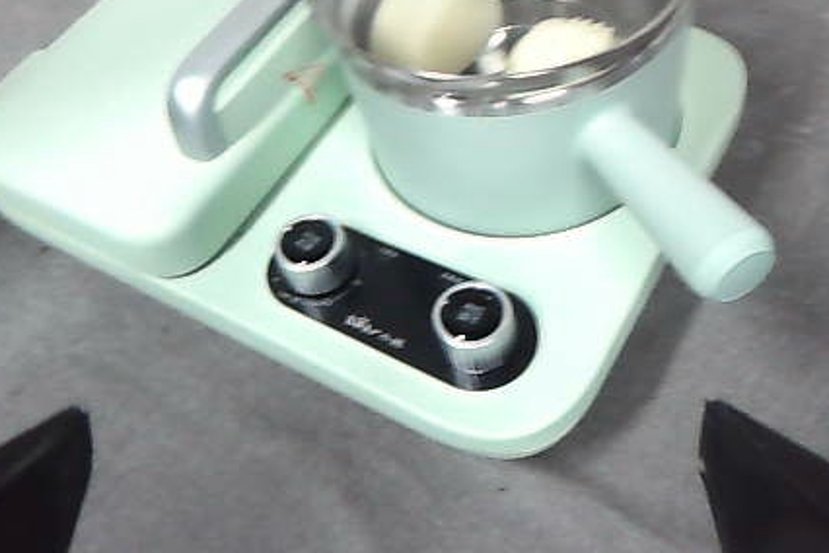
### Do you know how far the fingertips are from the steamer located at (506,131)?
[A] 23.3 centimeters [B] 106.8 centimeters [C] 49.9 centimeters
[A] 23.3 centimeters

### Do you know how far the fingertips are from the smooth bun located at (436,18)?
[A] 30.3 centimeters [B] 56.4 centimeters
[A] 30.3 centimeters

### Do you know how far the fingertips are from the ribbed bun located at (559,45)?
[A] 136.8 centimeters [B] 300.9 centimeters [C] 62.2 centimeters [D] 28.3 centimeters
[D] 28.3 centimeters

